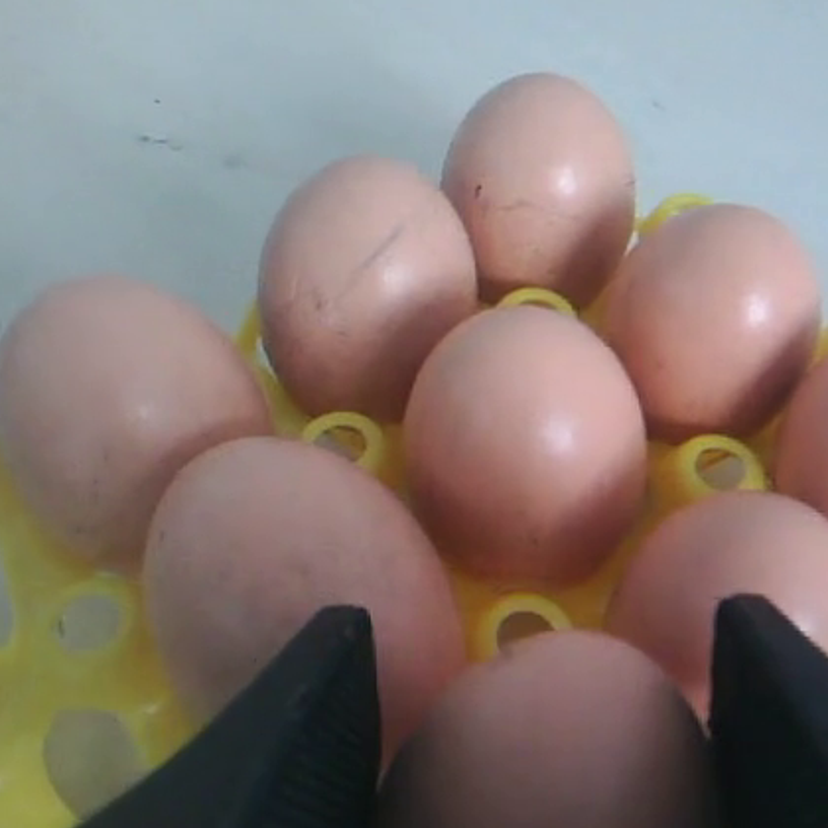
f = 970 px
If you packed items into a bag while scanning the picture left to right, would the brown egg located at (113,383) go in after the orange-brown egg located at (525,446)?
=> No.
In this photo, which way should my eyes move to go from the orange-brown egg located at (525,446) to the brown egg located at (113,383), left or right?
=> Left.
